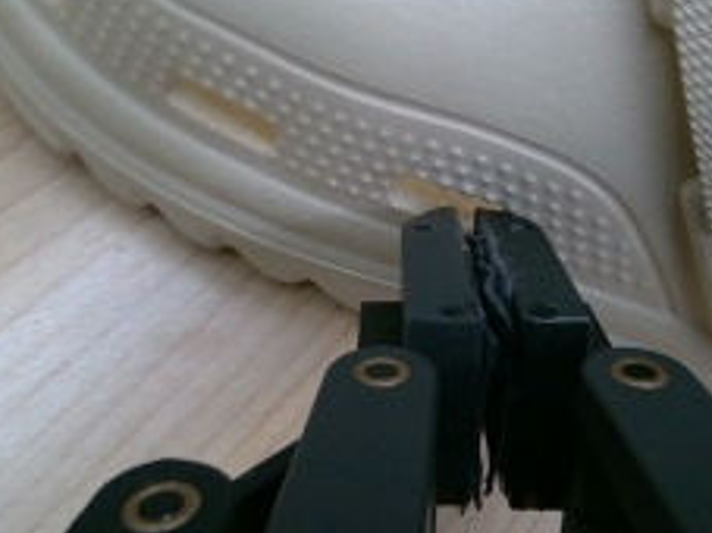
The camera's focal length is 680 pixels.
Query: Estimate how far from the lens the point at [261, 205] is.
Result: around 10.9 centimeters
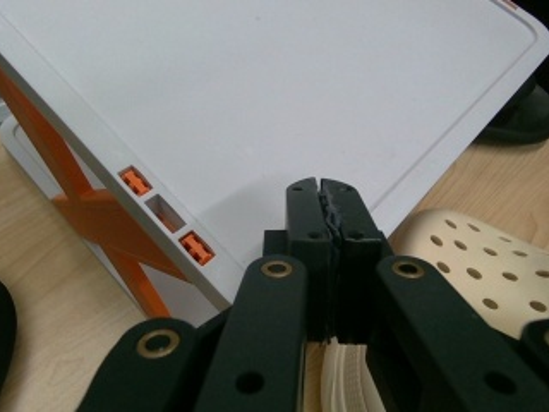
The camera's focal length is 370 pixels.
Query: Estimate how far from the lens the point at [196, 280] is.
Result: around 10.3 centimeters
